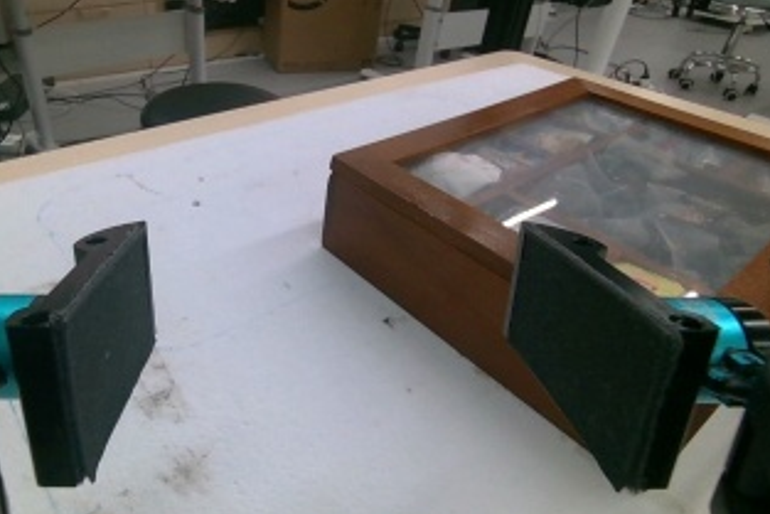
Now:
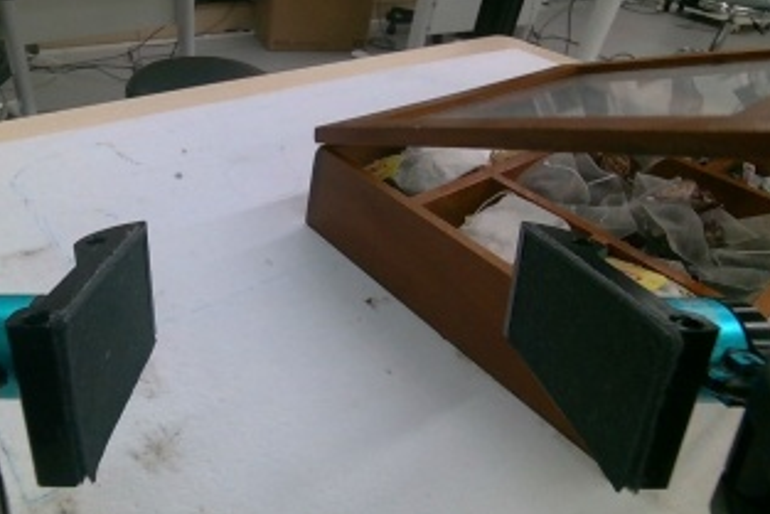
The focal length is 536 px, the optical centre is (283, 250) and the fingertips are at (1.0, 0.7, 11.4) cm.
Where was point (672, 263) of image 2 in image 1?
[687, 272]
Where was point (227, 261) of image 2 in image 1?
[247, 286]
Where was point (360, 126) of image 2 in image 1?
[373, 148]
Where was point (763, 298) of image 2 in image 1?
out of view
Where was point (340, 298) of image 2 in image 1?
[358, 319]
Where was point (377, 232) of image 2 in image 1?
[392, 251]
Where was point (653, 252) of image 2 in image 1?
[667, 262]
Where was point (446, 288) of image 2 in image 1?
[462, 304]
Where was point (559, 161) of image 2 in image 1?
[570, 174]
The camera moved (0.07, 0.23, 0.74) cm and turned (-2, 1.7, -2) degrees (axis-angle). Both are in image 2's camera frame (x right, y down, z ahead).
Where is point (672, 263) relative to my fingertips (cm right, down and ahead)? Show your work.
Match in image 1: (687, 272)
Lens distortion: small, but there's too little parallax to triangulate reliably
Estimated depth ≈ 23.3 cm
Right of the camera ≈ 17.1 cm
Down from the camera ≈ 0.5 cm
From the fingertips = (right, down, depth) − fingertips = (17.1, 0.5, 23.3) − (1.0, 0.7, 11.4) = (16.1, -0.2, 11.9) cm
Between the fingers? no
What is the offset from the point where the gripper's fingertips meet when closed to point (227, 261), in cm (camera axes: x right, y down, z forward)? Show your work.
Match in image 1: (247, 286)
Lens distortion: small
Corrected for the turn = (247, 286) rotated by (2, -1.7, 2) degrees = (230, 266)
Shift in y = 266 − 261 = 5 px, too small to triangulate
Estimated depth ≈ 28.6 cm
Right of the camera = (x − centre x) × depth ÷ focal length = (227 − 283) × 28.6 ÷ 536 = -3.0 cm
Down from the camera = (y − centre y) × depth ÷ focal length = (261 − 250) × 28.6 ÷ 536 = 0.6 cm
From the fingertips = (right, down, depth) − fingertips = (-3.0, 0.6, 28.6) − (1.0, 0.7, 11.4) = (-4.0, -0.1, 17.2) cm
Between the fingers? no
